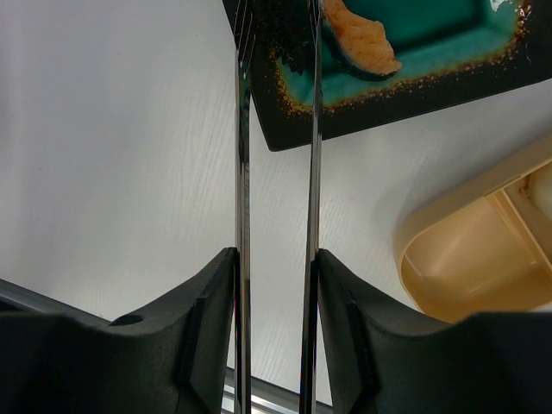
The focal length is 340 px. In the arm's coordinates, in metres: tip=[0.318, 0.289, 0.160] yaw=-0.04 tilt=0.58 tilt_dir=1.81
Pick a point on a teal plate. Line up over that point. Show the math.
Teal plate: pixel (464, 51)
Where the gripper would land: (309, 181)
Gap right in the image ≈ 0.104 m
Gap up in the image ≈ 0.096 m
Image right, in the arm's axes = (cos(yaw), sin(yaw)) = (cos(-0.04), sin(-0.04)) = (0.999, -0.040)
Image up, in the arm's axes = (-sin(yaw), cos(yaw)) = (0.040, 0.999)
Move = gap right × image right + gap up × image up = 0.104 × (0.999, -0.040) + 0.096 × (0.040, 0.999) = (0.108, 0.092) m
Goal = tip + move = (0.318, 0.289) + (0.108, 0.092) = (0.426, 0.381) m
Distance to move = √(0.108² + 0.092²) = 0.142 m
Lined up before moving (within 0.02 m)? 0.142 ≥ 0.02, so no
